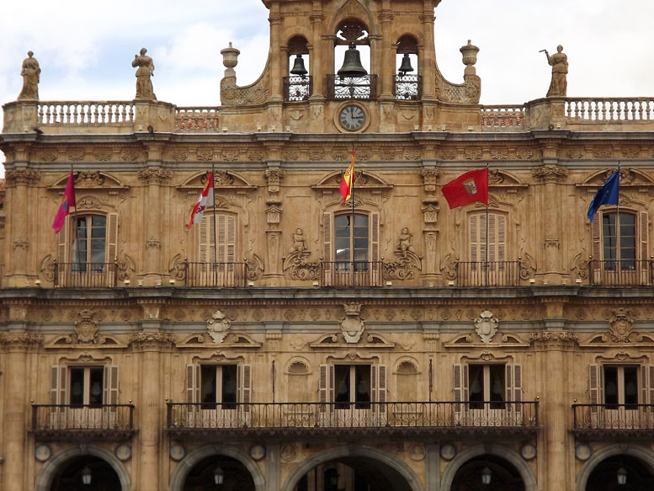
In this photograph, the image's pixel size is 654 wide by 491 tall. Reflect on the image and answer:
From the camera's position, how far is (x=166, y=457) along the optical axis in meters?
50.9

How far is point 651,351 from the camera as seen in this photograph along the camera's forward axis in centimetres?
5164

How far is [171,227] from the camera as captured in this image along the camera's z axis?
5260 centimetres

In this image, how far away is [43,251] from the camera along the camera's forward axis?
5255cm

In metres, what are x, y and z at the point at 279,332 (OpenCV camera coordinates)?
(-1.69, 3.11, 51.78)

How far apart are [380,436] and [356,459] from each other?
3.55 metres

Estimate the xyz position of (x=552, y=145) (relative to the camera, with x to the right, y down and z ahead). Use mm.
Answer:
(8163, -3625, 52132)

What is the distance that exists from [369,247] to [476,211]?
4138 millimetres

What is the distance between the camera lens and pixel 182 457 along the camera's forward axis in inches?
2008

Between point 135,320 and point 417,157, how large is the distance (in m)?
11.8

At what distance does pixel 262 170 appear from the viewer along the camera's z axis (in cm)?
5273

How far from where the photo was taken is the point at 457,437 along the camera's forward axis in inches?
1996

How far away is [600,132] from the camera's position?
52.4 meters

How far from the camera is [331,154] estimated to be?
5265 cm

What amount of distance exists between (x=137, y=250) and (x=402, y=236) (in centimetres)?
964

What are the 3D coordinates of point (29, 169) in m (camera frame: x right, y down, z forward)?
(-10.83, -2.76, 52.70)

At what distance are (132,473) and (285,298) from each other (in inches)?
322

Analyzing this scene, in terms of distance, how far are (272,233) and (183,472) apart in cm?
906
